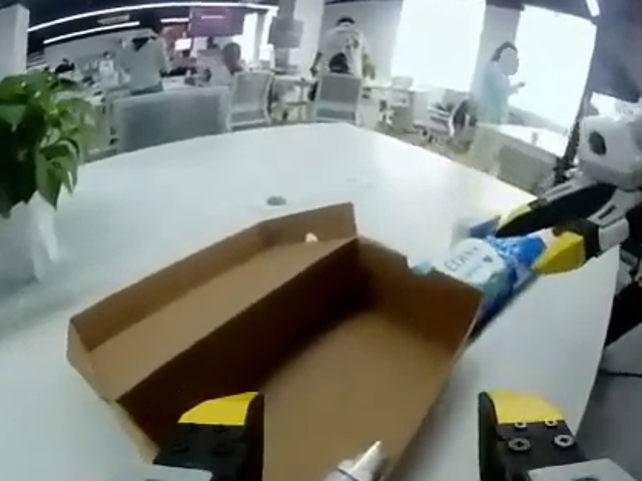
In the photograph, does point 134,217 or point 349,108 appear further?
point 349,108

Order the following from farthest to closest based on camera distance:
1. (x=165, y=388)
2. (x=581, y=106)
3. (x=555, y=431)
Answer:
(x=581, y=106), (x=165, y=388), (x=555, y=431)

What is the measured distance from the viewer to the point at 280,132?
111.1 centimetres

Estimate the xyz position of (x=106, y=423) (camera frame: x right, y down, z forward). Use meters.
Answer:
(-0.206, 0.162, 0.217)

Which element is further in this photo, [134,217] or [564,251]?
[134,217]

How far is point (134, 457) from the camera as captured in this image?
197 mm

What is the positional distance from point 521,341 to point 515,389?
82 millimetres

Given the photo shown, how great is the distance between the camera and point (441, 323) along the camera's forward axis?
32.0 centimetres

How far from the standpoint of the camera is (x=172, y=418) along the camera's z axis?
0.642ft

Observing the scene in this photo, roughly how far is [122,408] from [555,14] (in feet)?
17.839

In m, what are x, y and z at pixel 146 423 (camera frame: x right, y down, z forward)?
(-0.125, 0.122, 0.175)

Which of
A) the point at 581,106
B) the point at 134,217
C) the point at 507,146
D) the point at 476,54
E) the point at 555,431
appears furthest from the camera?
the point at 476,54

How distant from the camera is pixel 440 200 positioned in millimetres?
701

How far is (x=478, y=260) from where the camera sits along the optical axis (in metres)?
0.369

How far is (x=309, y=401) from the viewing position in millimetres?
268

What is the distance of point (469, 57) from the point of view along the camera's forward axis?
3920mm

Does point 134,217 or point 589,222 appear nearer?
point 589,222

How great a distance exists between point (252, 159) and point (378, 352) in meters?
0.663

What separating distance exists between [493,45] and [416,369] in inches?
201.02

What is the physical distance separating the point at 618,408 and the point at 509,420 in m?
0.354

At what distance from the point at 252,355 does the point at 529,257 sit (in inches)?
16.18

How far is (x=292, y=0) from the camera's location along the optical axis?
471.6 cm

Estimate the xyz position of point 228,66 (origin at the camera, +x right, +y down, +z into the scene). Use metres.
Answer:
(-0.920, -1.635, 2.690)
